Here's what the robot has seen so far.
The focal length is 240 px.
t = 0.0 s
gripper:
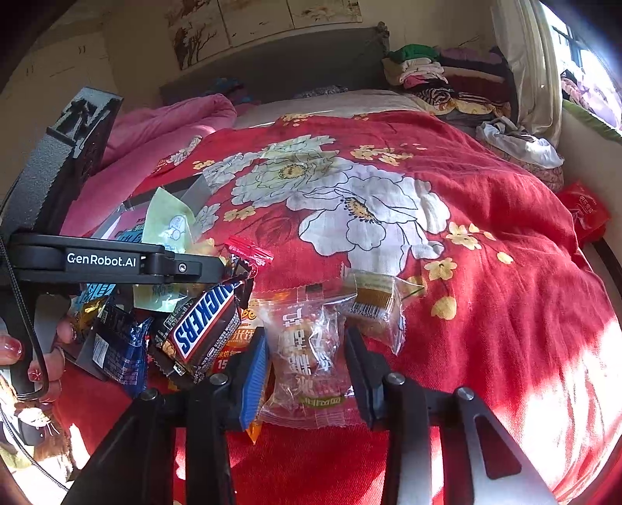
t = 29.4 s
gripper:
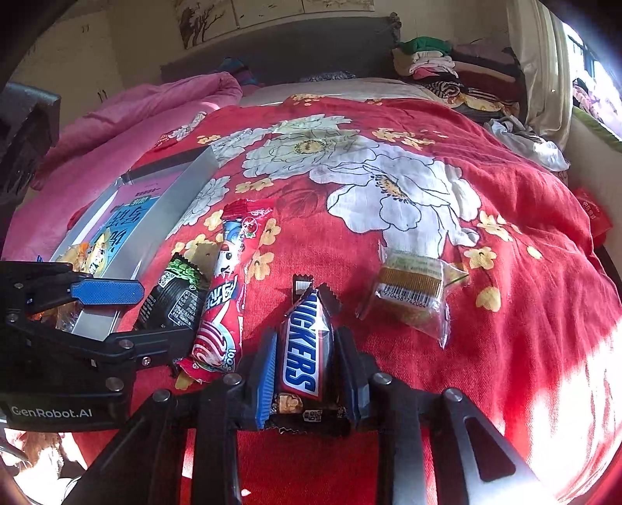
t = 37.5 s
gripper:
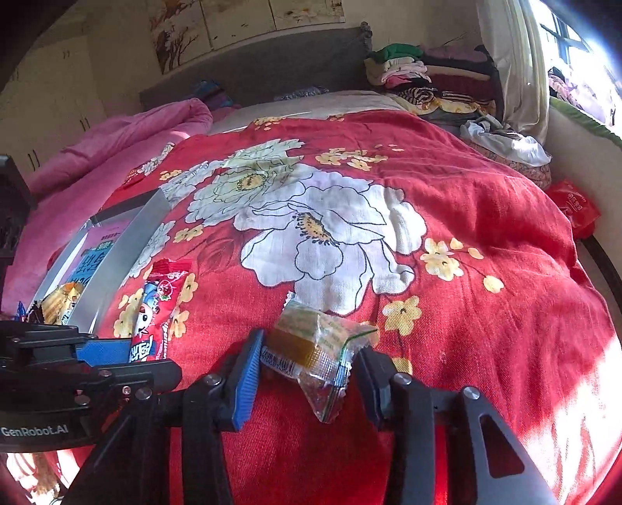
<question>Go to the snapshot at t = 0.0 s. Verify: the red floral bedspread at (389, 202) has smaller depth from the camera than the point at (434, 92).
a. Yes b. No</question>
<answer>a</answer>
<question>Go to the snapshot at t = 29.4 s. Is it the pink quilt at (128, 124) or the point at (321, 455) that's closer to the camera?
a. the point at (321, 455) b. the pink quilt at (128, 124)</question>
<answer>a</answer>
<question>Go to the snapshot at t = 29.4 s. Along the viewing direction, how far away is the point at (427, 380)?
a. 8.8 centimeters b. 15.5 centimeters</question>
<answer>a</answer>
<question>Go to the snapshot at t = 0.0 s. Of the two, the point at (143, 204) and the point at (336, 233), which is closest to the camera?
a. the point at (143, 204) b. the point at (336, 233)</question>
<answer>b</answer>
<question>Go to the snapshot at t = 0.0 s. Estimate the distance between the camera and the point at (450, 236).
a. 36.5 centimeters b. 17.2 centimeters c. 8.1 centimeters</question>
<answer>b</answer>
